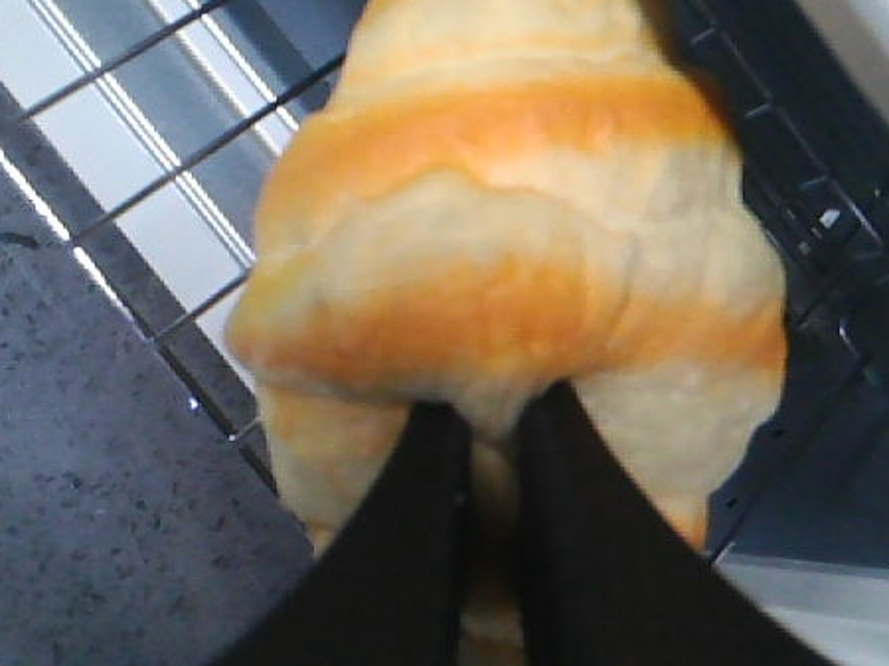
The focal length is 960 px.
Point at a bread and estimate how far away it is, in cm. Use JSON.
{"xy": [512, 216], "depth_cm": 10.5}
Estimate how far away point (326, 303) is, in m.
0.106
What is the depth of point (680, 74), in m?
0.123
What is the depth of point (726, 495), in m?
0.241
